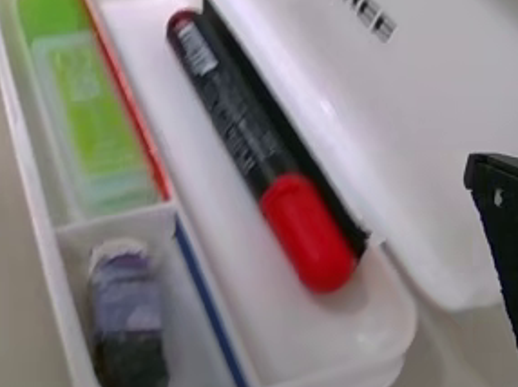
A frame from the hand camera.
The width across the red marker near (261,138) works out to 0.6 inches.
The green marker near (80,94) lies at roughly 8.9 inches from the camera.
